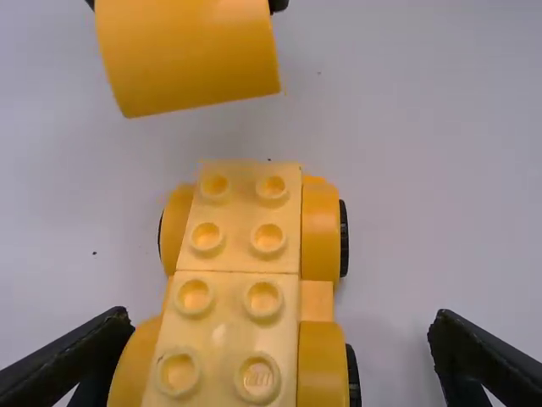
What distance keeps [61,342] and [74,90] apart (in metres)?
0.185

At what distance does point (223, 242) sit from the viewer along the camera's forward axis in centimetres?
8.6

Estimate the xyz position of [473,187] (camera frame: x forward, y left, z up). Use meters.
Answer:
(0.142, -0.084, 0.008)

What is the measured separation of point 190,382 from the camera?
0.068m

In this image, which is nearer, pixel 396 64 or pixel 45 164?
pixel 45 164

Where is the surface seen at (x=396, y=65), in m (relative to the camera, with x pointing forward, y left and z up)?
(0.195, -0.070, 0.084)

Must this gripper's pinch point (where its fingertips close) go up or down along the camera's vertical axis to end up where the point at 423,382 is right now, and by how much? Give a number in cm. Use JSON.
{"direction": "down", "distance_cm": 2.0}

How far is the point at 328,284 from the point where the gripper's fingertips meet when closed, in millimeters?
18

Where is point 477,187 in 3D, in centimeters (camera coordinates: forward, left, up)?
(14.2, -8.6, 0.8)

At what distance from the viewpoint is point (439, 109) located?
0.171 m

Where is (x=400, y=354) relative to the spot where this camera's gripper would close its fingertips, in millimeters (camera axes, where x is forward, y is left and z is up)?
(11, -39, -13)

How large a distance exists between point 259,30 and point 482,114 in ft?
0.497

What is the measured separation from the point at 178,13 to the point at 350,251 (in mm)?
98

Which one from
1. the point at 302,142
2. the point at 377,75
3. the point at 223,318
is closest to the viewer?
the point at 223,318

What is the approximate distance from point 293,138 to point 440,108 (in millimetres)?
79

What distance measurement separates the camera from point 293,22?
0.760 feet

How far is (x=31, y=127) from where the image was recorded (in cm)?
18.5

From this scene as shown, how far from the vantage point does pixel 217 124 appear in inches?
6.91

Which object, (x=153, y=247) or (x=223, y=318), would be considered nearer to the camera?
(x=223, y=318)

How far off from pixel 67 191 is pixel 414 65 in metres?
0.200

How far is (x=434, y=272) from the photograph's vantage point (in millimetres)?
121

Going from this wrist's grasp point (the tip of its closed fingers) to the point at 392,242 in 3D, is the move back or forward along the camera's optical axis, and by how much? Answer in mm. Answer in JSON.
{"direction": "forward", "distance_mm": 34}

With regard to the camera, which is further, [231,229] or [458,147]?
[458,147]

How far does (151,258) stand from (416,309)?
0.102 meters

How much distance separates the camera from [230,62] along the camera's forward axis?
0.064 metres

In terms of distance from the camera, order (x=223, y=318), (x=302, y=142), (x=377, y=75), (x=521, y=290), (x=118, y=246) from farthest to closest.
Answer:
1. (x=377, y=75)
2. (x=302, y=142)
3. (x=118, y=246)
4. (x=521, y=290)
5. (x=223, y=318)

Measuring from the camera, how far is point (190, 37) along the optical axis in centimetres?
6.2
